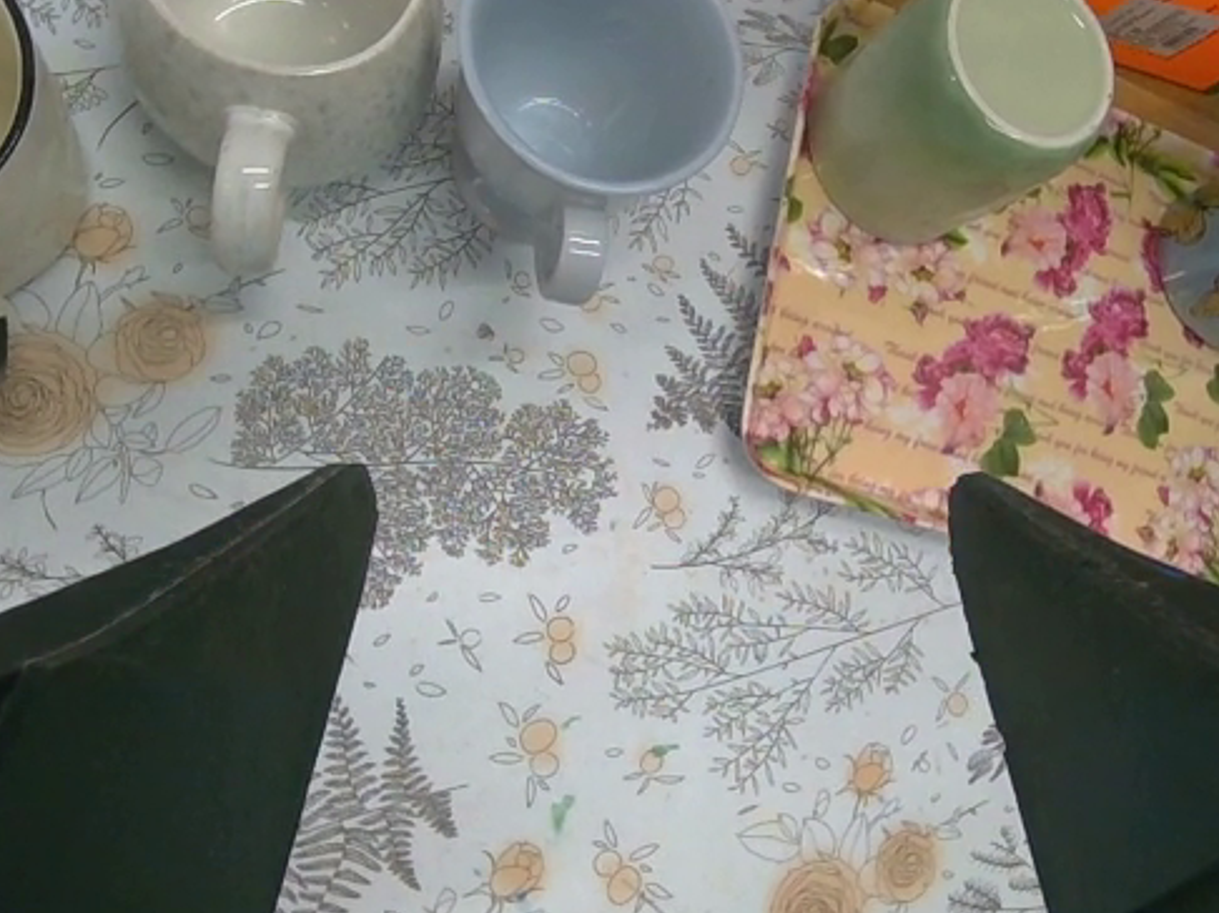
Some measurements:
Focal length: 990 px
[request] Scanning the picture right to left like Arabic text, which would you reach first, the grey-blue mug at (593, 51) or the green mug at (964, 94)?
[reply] the green mug
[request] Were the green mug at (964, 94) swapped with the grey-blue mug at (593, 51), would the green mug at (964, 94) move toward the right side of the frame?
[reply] no
